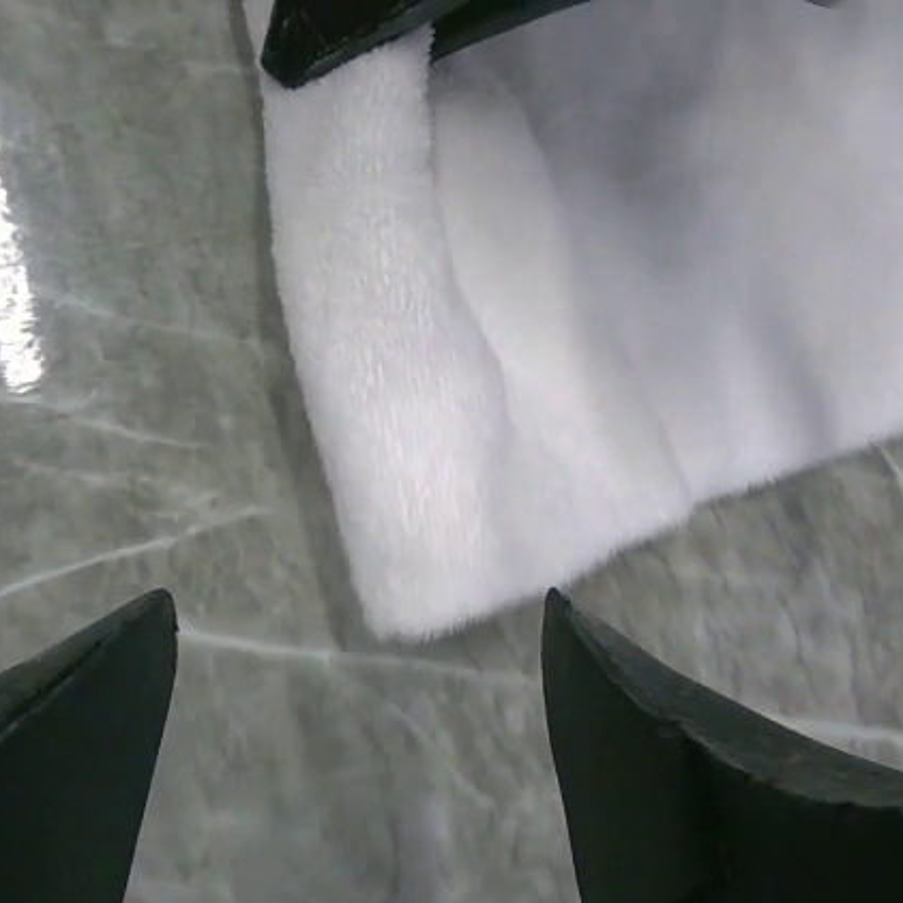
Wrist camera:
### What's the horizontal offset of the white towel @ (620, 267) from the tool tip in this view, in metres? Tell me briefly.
0.072m right, approximately.

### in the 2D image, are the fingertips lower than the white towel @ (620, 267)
Yes.

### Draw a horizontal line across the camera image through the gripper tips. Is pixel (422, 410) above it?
Yes.

